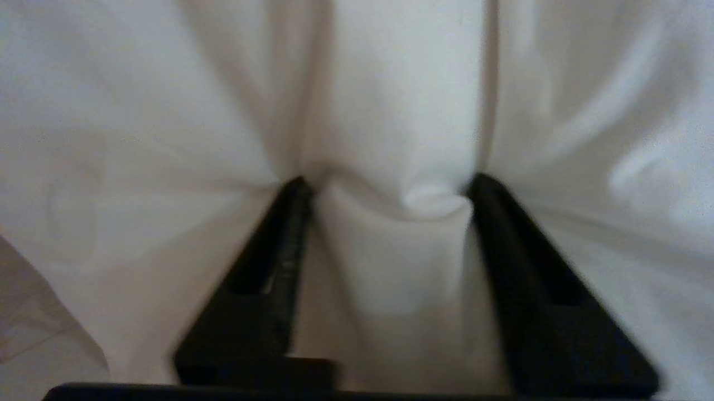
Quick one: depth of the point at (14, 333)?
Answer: 52.6 centimetres
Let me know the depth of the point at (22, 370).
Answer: 51.9 centimetres
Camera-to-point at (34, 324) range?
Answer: 54.1 centimetres
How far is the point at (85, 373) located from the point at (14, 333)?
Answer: 11.4 centimetres
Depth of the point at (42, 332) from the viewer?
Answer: 54.1 centimetres
